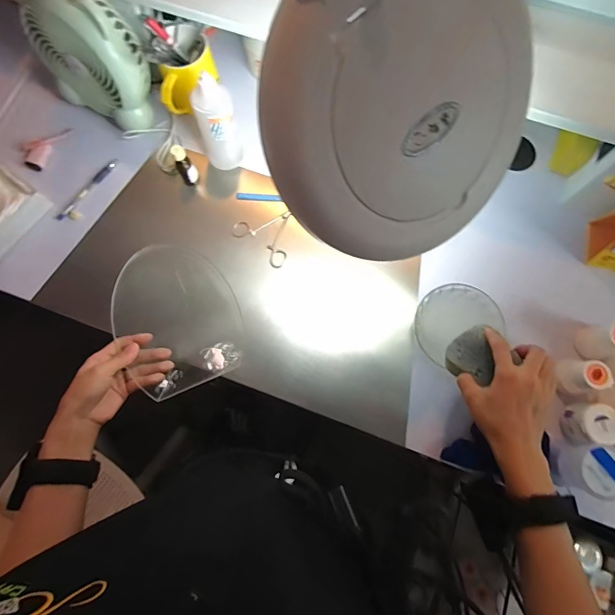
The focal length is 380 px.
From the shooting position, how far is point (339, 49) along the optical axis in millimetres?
229

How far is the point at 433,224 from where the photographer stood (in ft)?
1.063

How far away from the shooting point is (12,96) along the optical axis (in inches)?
28.07

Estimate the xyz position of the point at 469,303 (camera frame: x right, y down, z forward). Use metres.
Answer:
(0.230, -0.005, 0.541)

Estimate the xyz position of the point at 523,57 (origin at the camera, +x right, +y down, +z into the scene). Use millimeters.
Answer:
(160, -186, 284)

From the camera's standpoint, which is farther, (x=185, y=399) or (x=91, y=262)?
(x=185, y=399)

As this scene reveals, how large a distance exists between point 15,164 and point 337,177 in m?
0.654

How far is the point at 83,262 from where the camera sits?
640mm

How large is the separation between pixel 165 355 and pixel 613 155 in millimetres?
653

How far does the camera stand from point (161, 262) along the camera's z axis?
552 millimetres

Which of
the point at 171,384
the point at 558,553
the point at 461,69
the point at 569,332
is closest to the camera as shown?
the point at 461,69

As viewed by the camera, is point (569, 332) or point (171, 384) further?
point (569, 332)

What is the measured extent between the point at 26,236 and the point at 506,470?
770 millimetres

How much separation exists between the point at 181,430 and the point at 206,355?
95.1cm

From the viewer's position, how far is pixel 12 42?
831mm

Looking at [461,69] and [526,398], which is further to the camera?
[526,398]

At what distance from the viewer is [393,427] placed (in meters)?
0.552

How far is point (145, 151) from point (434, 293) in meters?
0.530

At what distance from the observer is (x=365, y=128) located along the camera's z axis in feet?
0.860

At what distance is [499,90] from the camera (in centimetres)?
29.2

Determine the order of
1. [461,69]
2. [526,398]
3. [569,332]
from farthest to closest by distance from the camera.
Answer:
[569,332] → [526,398] → [461,69]

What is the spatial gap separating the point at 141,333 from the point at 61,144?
16.87 inches

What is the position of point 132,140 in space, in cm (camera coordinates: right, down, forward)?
(-29.7, -28.4, 65.1)
